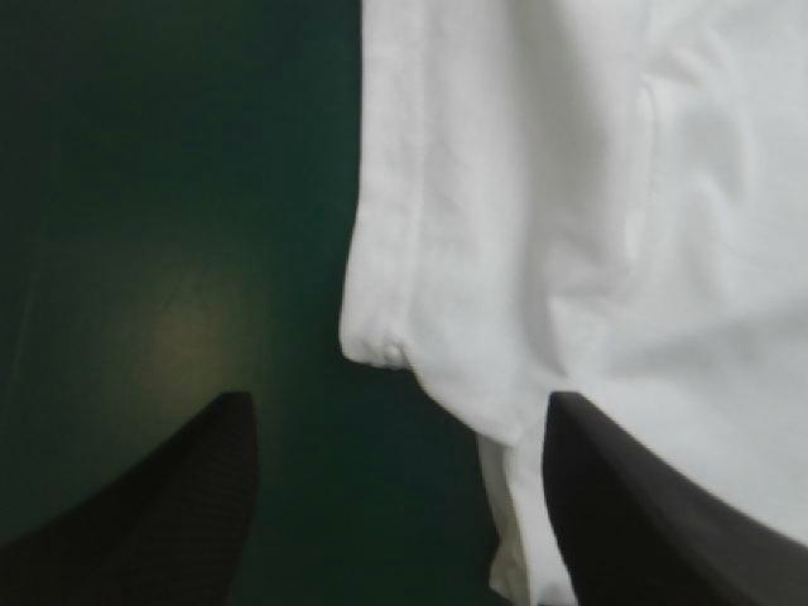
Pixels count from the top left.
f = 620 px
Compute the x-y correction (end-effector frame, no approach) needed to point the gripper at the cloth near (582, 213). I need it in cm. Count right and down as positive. (+6.1, -1.6)
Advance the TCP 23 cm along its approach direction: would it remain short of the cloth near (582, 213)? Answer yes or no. No.
